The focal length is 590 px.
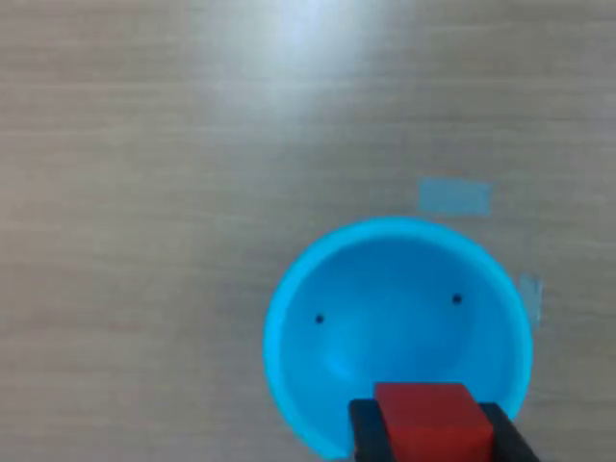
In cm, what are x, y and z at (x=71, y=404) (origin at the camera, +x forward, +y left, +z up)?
(31.7, 12.6, -9.2)

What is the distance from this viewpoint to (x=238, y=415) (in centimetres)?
30.9

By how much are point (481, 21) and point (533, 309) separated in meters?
0.139

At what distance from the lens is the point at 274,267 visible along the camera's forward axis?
0.298 meters

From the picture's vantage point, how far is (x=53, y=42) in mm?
296

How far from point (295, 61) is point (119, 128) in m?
0.094

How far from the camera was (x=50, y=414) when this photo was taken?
319mm

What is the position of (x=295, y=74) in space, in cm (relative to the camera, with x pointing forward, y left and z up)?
(28.6, 0.6, 7.7)

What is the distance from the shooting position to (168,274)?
0.304m

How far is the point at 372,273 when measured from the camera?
0.288m

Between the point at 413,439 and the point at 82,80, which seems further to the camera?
the point at 82,80

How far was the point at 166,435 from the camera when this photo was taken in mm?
314

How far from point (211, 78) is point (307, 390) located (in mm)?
156

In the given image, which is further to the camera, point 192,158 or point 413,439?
point 192,158

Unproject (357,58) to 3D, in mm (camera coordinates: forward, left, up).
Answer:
(282, -24, 83)

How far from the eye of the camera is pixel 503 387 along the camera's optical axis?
22.0cm

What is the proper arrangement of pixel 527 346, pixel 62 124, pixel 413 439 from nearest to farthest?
pixel 413 439 → pixel 527 346 → pixel 62 124

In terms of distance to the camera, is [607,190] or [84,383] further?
[84,383]

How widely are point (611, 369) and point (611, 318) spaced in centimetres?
2.5

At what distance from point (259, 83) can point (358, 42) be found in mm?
51

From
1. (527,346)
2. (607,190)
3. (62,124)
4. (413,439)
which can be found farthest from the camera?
(62,124)

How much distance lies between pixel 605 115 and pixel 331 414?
185 millimetres

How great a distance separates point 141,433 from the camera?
315 millimetres
